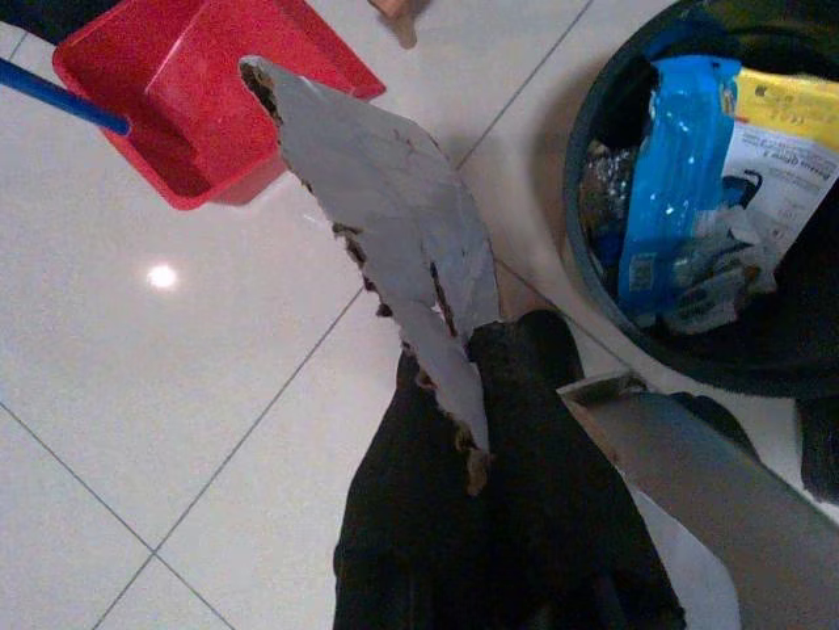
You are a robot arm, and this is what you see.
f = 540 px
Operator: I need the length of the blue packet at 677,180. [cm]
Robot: Approx. 20.9cm
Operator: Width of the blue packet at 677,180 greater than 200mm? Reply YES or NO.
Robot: NO
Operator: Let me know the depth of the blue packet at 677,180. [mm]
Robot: Approx. 418mm
